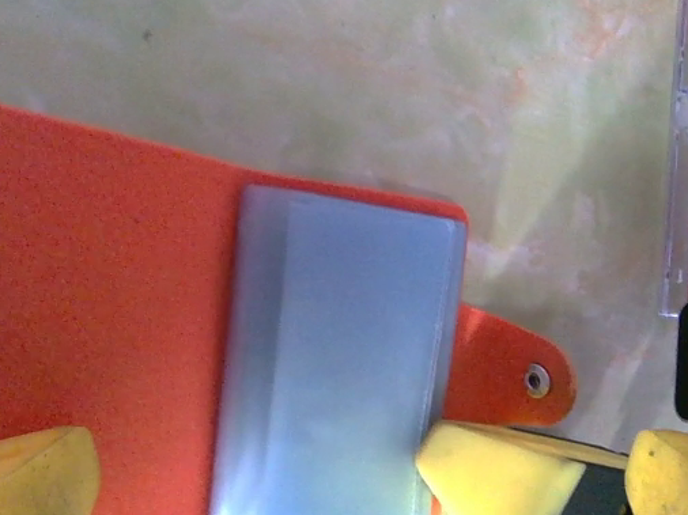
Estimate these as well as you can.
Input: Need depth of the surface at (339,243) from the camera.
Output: About 118 millimetres from the camera.
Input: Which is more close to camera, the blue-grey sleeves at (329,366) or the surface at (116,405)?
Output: The surface at (116,405) is closer to the camera.
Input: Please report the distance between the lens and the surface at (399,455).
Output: 140 millimetres from the camera.
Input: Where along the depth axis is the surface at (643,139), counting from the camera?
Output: Roughly 219 millimetres.
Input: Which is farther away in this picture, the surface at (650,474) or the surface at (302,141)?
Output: The surface at (302,141) is the farther one.
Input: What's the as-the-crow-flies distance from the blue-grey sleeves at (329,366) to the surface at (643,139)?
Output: About 178 millimetres apart.
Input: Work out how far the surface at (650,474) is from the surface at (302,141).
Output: 103 millimetres
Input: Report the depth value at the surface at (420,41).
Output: 156 millimetres from the camera.
